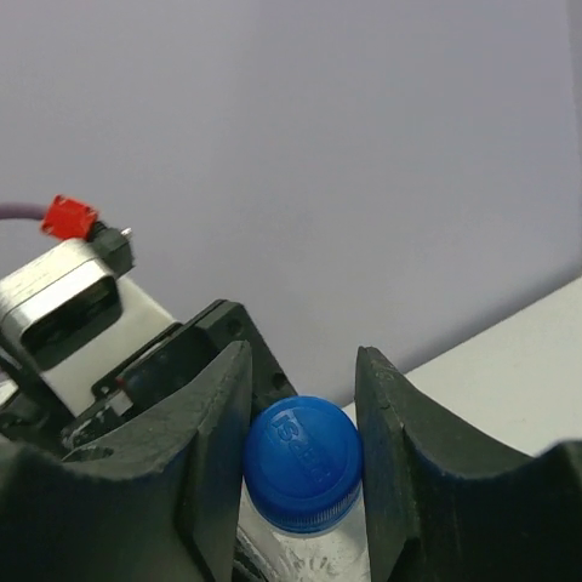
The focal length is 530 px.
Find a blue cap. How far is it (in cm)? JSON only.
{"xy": [301, 455], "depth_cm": 12.2}
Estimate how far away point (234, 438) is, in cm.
11.4
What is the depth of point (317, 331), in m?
0.82
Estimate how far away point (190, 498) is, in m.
0.07
